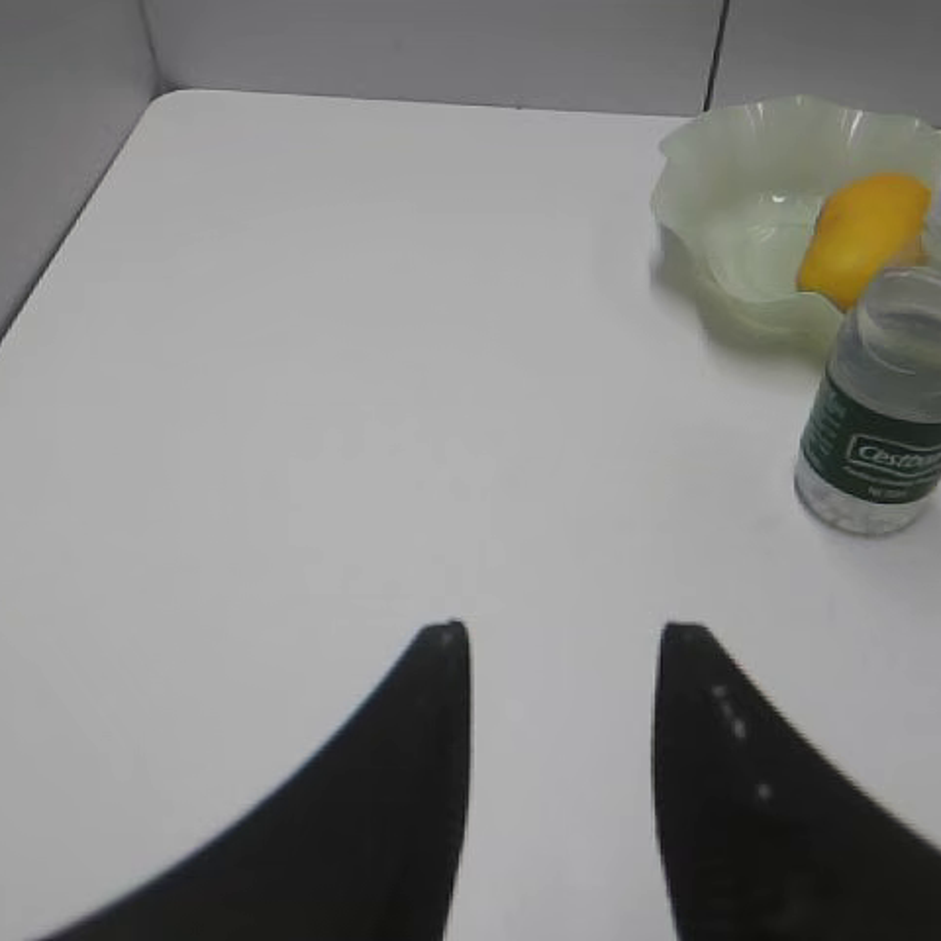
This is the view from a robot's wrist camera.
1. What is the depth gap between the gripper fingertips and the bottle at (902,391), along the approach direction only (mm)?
261
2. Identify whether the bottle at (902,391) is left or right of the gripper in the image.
right
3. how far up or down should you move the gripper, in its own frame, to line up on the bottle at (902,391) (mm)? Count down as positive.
44
